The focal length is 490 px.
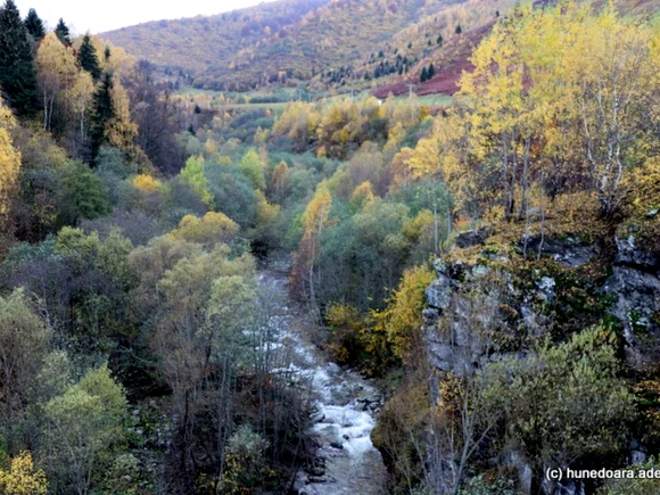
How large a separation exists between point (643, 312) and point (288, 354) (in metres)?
19.5

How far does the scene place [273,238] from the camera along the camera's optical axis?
213ft

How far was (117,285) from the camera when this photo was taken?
33.1 metres

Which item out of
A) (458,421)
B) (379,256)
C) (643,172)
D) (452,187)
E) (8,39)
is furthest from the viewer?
(8,39)

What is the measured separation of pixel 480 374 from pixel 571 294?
684cm

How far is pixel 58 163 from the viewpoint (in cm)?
4522

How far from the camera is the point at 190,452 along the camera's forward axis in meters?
26.0

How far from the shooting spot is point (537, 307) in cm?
2286

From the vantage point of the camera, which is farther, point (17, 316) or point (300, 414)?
point (300, 414)

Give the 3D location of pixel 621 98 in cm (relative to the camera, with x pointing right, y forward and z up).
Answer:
(1570, 2618, 802)

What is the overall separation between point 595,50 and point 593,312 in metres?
13.3

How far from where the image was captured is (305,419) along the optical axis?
98.0 feet

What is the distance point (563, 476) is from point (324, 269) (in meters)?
32.7

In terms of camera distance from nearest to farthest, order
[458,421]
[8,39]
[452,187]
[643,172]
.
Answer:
[458,421], [643,172], [452,187], [8,39]

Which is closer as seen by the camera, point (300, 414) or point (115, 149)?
point (300, 414)

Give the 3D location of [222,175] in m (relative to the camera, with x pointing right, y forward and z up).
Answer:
(-14.81, 67.33, 9.87)

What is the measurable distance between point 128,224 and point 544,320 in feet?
105

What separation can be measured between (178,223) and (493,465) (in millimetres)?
37806

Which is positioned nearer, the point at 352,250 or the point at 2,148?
the point at 2,148

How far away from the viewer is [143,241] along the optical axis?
39886 mm

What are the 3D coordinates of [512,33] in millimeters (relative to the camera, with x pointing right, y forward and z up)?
(10387, 27715, 12161)

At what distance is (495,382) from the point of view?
1826cm

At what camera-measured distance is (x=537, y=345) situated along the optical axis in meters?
19.8
